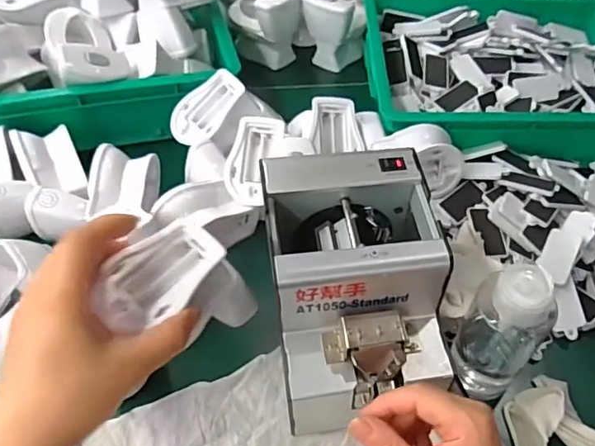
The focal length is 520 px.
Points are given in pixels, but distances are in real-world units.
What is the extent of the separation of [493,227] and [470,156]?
9.8 centimetres

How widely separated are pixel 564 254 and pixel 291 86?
17.40 inches

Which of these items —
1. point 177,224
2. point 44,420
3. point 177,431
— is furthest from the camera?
point 177,431

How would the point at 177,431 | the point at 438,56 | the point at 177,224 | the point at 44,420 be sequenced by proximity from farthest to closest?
the point at 438,56
the point at 177,431
the point at 177,224
the point at 44,420

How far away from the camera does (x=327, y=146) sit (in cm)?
57.2

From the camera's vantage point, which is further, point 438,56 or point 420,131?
point 438,56

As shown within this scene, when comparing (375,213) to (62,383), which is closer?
(62,383)

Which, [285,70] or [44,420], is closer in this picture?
[44,420]

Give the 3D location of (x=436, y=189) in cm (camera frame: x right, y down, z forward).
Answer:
(15.0, -3.4, 54.9)

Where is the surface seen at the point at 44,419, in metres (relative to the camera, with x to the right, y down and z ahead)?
(-0.133, 0.106, 0.285)

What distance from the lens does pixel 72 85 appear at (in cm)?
59.4

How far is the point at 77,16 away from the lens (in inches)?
25.00

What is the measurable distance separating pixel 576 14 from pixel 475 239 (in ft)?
1.390

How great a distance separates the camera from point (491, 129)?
0.575 m

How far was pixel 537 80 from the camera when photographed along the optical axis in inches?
26.43

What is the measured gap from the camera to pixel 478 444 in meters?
0.296

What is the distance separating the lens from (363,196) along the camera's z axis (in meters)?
0.432

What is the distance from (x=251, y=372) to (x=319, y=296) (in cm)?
13.5

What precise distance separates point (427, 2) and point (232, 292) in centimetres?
51.8

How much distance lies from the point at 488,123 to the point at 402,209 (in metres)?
0.211

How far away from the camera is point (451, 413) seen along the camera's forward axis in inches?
12.11

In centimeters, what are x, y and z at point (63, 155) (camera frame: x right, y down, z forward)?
(-22.6, -6.2, 56.6)

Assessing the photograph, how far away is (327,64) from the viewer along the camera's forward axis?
0.744 metres
